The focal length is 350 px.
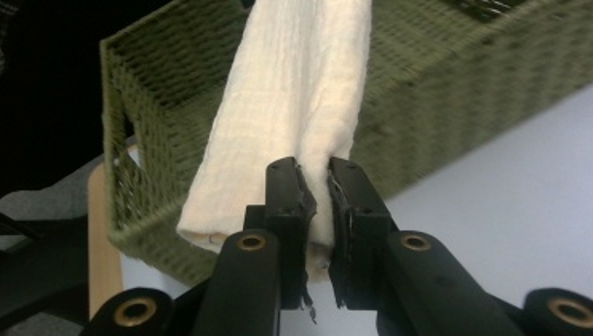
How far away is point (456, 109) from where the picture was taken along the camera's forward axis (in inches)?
9.21

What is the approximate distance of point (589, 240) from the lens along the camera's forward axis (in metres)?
0.231

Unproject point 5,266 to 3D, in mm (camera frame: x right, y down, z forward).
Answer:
(-357, 121, 407)

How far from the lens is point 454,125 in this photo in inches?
9.73

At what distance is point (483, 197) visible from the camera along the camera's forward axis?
0.866 ft

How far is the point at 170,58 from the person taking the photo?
15.24 inches

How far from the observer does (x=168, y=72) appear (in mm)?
398

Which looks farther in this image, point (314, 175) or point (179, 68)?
point (179, 68)

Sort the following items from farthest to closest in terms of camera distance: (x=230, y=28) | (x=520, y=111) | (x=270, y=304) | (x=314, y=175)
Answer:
1. (x=230, y=28)
2. (x=520, y=111)
3. (x=314, y=175)
4. (x=270, y=304)

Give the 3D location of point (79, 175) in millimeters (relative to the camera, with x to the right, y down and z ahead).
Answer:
(-921, 31, 1422)

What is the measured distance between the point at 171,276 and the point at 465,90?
0.226m

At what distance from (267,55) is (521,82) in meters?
0.182

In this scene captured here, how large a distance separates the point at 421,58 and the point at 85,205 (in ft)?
4.492

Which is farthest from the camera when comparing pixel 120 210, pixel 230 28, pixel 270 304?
pixel 230 28

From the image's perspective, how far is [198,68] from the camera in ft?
1.347

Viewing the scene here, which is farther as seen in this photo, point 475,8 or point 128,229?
point 475,8

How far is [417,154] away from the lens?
25.3 centimetres

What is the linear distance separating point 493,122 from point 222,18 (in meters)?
0.289

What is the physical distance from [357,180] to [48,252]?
0.448 m

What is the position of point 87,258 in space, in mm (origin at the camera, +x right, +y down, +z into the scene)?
(-235, 102, 378)

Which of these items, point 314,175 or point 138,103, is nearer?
point 314,175

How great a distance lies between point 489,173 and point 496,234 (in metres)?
0.050

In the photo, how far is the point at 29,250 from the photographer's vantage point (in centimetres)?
41.1
